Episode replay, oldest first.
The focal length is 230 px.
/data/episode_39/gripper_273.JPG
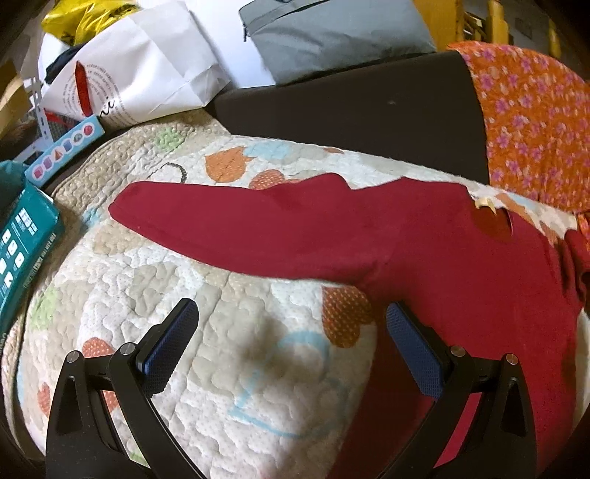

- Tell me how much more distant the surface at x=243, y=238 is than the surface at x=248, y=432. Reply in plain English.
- Something like 4.4 inches.
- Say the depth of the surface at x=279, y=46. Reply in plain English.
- 13.0 inches or so.
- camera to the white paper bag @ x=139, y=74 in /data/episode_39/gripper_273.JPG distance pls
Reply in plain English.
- Close to 11.4 inches.
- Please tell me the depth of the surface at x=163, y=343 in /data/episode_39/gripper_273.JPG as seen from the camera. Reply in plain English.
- The depth is 2.8 inches.
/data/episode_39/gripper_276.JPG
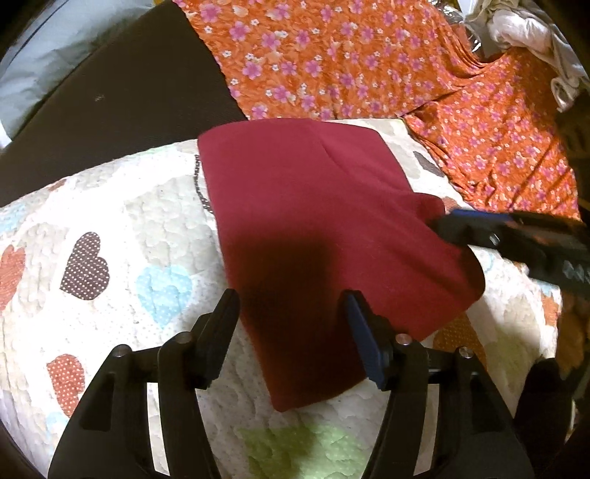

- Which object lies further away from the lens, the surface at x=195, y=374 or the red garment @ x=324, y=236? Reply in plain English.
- That's the red garment @ x=324, y=236.
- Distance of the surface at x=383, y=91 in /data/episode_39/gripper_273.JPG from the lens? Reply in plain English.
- About 12.7 inches from the camera.
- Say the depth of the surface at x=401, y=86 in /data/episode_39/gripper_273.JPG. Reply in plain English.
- Roughly 11.9 inches from the viewpoint.
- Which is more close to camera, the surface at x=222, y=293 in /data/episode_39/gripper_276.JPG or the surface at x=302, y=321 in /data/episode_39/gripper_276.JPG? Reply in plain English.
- Pretty sure it's the surface at x=302, y=321 in /data/episode_39/gripper_276.JPG.
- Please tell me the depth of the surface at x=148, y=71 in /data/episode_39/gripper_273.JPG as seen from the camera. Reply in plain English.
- Looks like 11.7 inches.
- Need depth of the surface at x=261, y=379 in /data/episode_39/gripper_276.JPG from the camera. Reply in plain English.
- The camera is 5.2 inches from the surface at x=261, y=379 in /data/episode_39/gripper_276.JPG.
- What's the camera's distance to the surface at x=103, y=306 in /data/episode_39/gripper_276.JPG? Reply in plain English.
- Approximately 5.5 inches.
